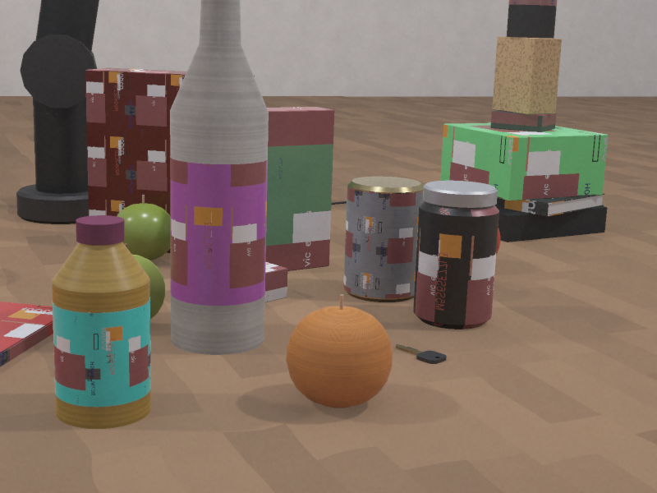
<question>Could you estimate how far the surface at column 503, row 231 is from the camera?
A) 1198 mm
B) 2532 mm</question>
<answer>A</answer>
<question>What is the direct line distance between the key at column 424, row 355 and the box at column 299, row 186?
A) 446 mm
B) 203 mm
C) 301 mm
D) 660 mm</question>
<answer>C</answer>
<question>For the log: distance between the surface at column 527, row 279 and the surface at column 399, row 186?
A) 206 mm
B) 44 mm
C) 95 mm</question>
<answer>A</answer>
<question>Range to the box at column 299, row 186?
A) 1005 mm
B) 525 mm</question>
<answer>A</answer>
<question>If I'm looking through this camera, how far away is the key at column 424, row 355?
A) 1668 mm
B) 765 mm</question>
<answer>B</answer>
